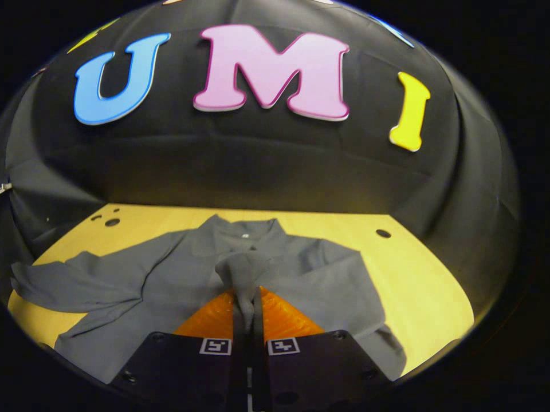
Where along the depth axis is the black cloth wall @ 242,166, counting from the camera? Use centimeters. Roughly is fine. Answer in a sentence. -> It's roughly 45 cm from the lens.
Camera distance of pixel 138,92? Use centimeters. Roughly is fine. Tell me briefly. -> Estimated at 26 cm.
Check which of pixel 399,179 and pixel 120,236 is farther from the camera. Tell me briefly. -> Farther: pixel 399,179
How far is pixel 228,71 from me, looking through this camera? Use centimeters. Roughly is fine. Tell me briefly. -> Estimated at 29 cm.
